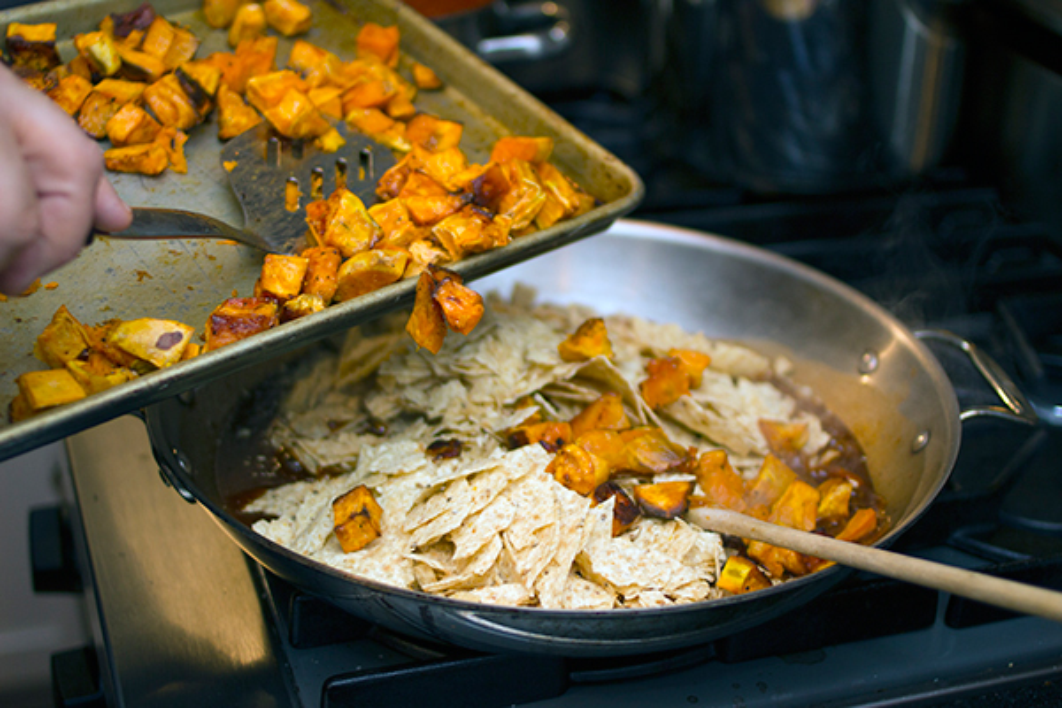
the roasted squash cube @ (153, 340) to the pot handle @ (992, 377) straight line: 32.8 centimeters
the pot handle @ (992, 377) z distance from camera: 49.0 centimeters
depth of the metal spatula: 47.9 centimeters
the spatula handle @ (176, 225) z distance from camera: 42.3 centimeters
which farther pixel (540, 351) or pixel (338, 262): pixel (540, 351)
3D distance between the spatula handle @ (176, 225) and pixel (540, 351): 18.1 centimeters
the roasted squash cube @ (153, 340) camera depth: 41.3 centimeters
